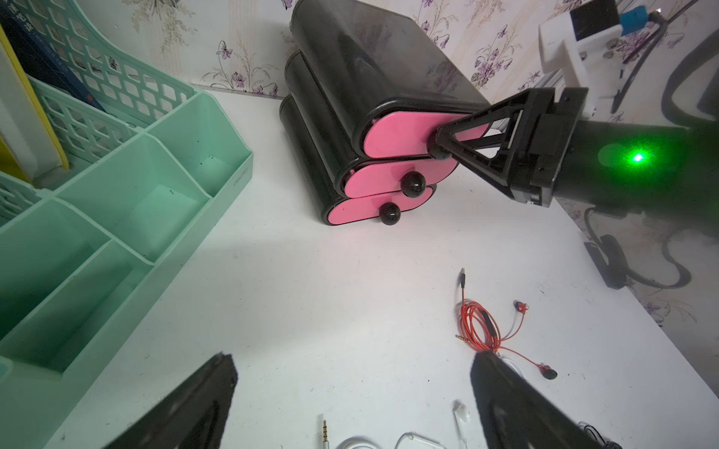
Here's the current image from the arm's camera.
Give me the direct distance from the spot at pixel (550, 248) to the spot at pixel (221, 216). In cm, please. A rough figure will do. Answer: 60 cm
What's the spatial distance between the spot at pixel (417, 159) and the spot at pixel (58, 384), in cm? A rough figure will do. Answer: 33 cm
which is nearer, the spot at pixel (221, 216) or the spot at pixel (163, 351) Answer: the spot at pixel (163, 351)
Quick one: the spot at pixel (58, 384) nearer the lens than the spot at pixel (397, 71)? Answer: yes
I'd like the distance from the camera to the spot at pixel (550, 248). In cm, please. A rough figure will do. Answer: 52 cm
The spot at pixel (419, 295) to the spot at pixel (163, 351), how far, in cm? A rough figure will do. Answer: 28 cm
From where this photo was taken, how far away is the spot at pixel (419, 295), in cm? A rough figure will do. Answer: 34 cm
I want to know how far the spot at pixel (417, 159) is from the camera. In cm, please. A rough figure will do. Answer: 29 cm
